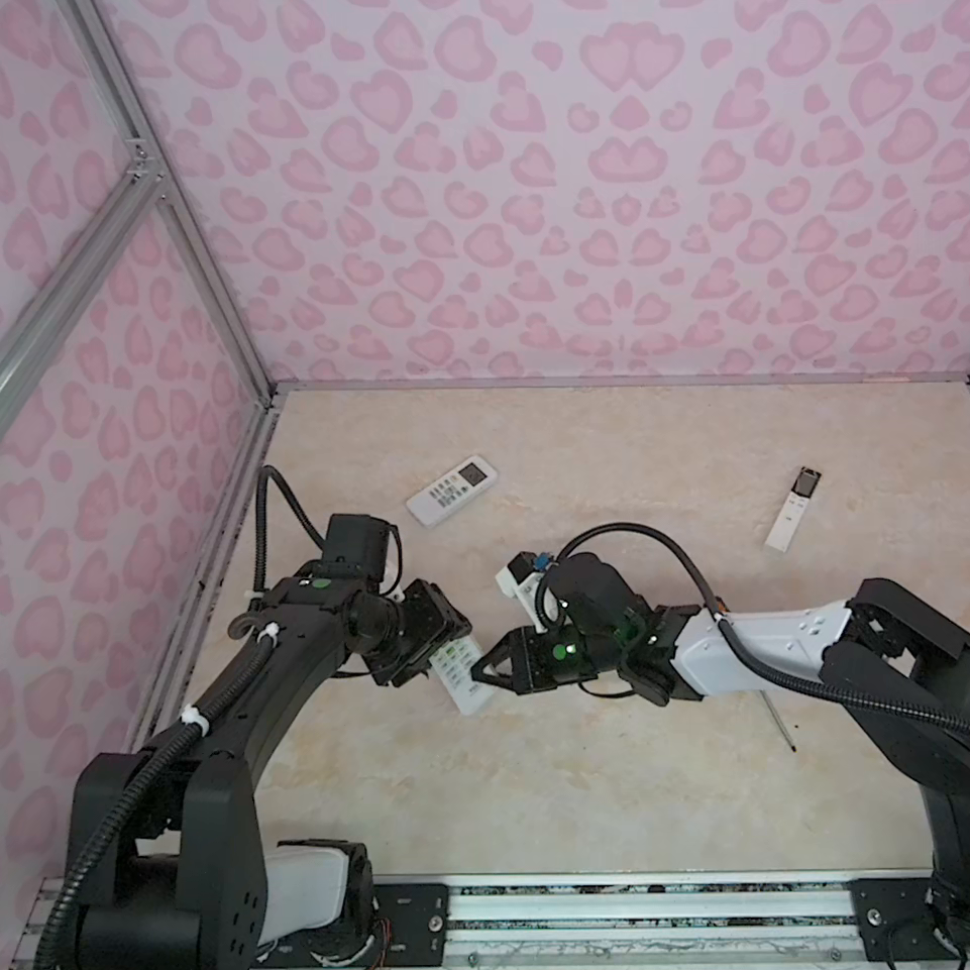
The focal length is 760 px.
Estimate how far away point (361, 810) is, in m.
0.824
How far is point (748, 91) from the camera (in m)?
0.919
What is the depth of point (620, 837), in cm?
80.8
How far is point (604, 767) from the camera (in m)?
0.850
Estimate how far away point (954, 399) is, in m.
1.219
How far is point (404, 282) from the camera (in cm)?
111.9
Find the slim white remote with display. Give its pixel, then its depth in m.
(796, 501), 1.059 m
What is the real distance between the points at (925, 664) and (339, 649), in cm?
44.9
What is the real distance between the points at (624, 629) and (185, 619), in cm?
64.7
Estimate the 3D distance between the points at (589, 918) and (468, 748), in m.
0.214
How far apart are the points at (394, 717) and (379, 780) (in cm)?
6.9
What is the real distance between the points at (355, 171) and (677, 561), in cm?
65.1
